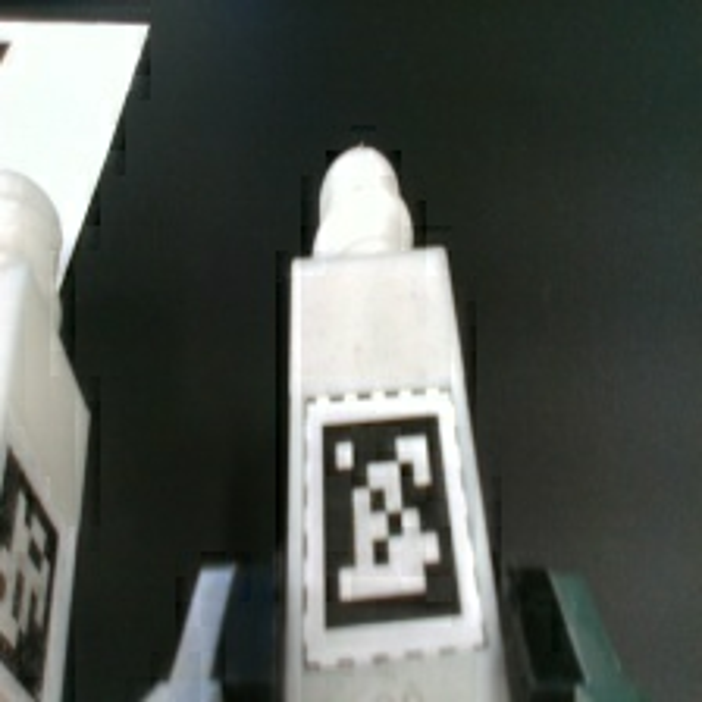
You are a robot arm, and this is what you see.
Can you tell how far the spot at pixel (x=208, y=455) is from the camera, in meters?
0.117 m, roughly.
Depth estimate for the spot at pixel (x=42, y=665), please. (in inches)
Maybe 3.5 in.
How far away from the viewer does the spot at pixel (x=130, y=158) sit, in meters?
Maybe 0.158 m.
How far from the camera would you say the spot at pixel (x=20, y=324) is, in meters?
About 0.092 m from the camera.
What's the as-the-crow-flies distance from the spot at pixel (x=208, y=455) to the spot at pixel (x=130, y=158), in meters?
Just about 0.073 m.
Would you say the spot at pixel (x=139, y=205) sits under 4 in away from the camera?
no
